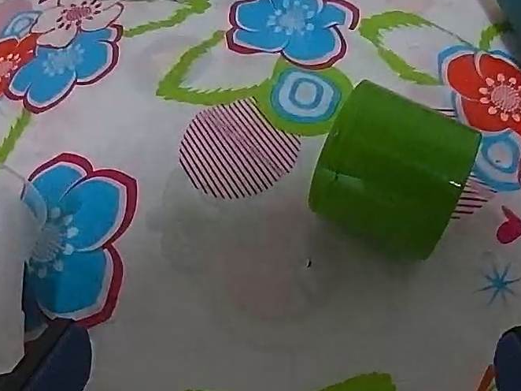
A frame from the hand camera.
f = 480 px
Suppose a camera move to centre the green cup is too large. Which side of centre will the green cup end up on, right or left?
left
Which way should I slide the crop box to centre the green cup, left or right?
right
